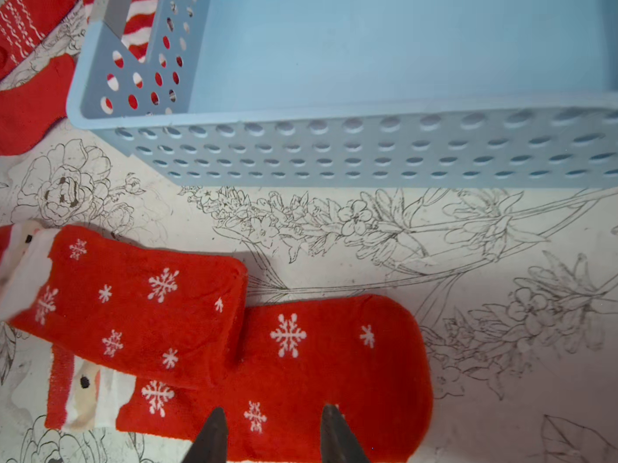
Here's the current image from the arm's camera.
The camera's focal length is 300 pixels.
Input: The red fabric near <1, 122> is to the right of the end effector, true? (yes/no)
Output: no
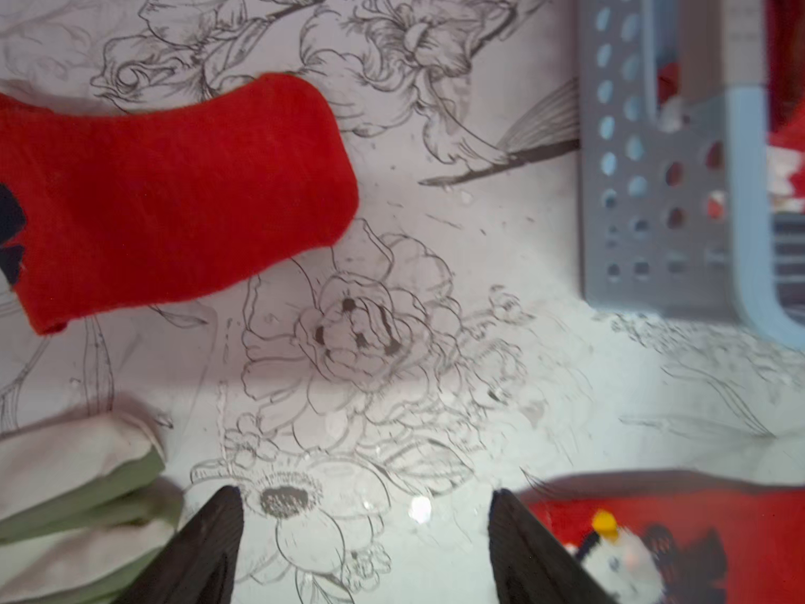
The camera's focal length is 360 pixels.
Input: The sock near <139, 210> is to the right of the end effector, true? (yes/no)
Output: no
